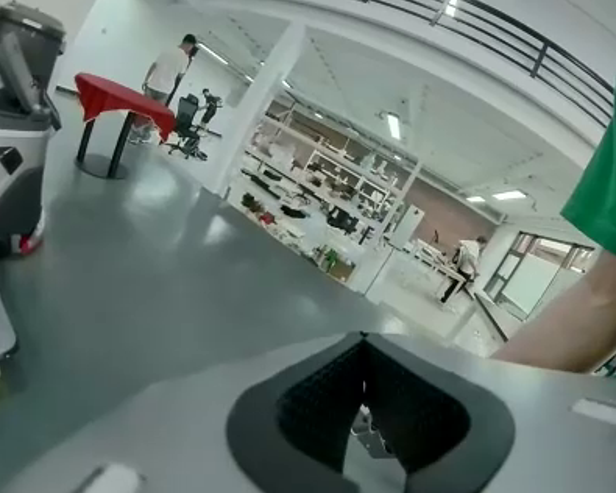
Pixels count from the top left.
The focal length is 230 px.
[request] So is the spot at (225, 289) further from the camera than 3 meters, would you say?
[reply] No.
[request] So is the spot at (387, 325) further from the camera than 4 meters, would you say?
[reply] No.
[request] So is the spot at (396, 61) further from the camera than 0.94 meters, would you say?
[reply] Yes.
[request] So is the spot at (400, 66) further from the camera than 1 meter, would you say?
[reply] Yes.
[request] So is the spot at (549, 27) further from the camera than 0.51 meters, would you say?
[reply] Yes.
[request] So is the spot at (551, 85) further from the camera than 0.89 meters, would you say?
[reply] Yes.
